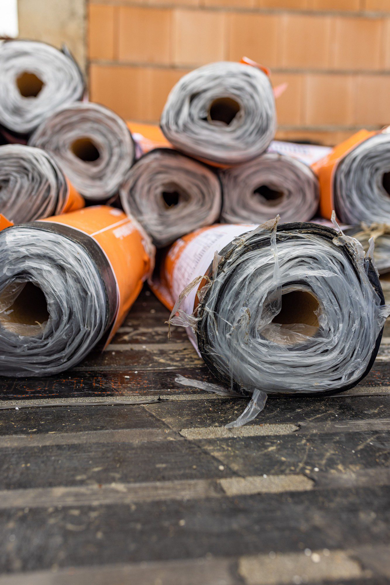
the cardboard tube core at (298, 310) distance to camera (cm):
66.5
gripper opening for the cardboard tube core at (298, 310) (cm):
5.4
